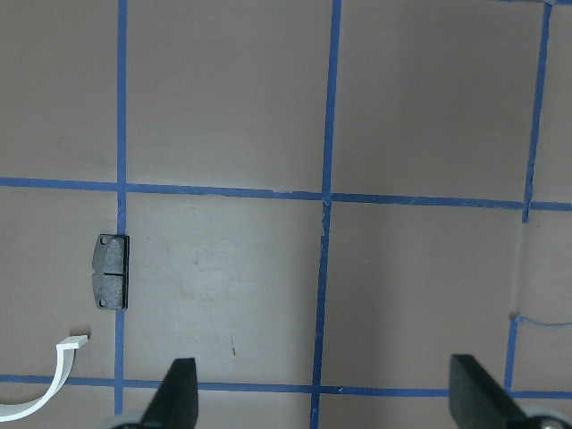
1. What is the longest measurement of the black block at (112, 272)? Roughly is fine.
9 cm
2. how wide the black block at (112, 272) is? Roughly is fine.
4 cm
